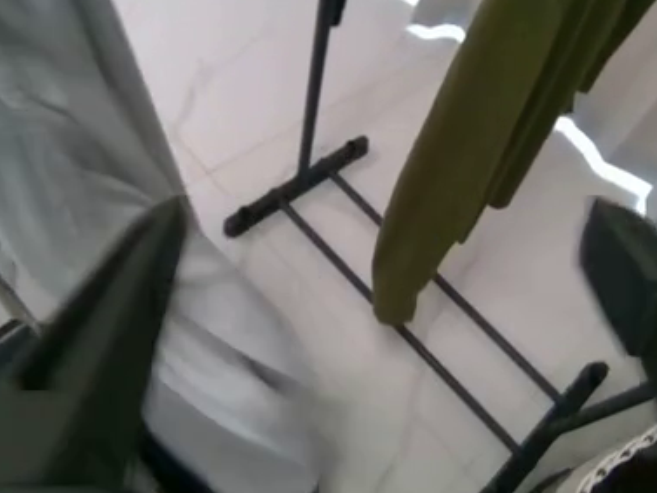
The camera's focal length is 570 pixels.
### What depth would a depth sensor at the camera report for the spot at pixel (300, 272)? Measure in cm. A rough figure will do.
117

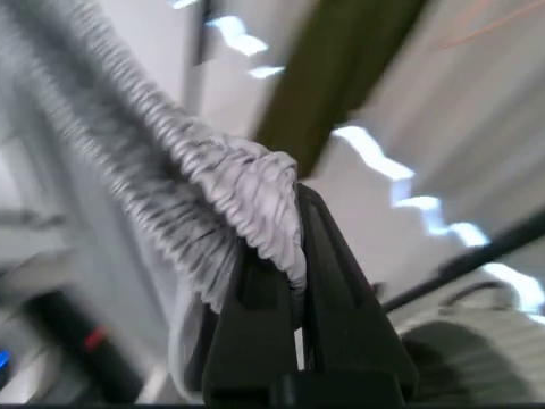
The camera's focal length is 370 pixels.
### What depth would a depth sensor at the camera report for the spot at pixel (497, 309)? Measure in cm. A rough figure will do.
75

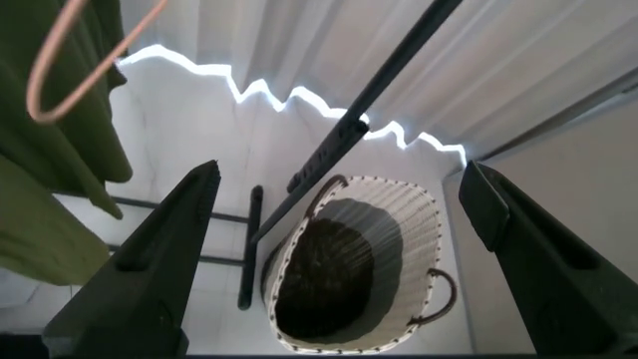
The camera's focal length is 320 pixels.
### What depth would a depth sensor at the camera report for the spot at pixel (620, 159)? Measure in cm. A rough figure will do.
97

